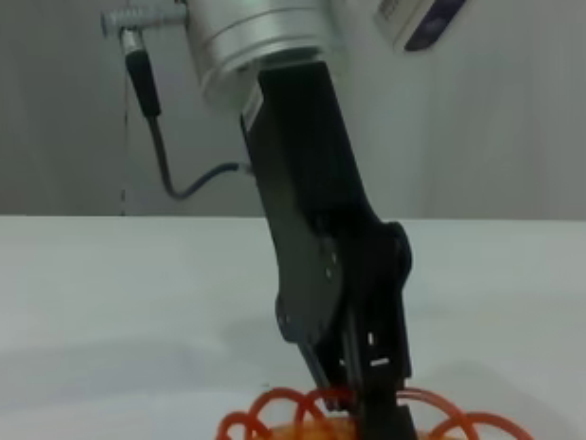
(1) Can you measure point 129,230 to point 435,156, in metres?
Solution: roughly 0.90 m
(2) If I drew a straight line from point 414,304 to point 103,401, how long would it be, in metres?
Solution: roughly 0.23 m
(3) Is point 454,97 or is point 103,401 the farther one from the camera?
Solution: point 454,97
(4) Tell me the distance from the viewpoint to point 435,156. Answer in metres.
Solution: roughly 1.60 m
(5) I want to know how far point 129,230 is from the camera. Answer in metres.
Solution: roughly 0.76 m
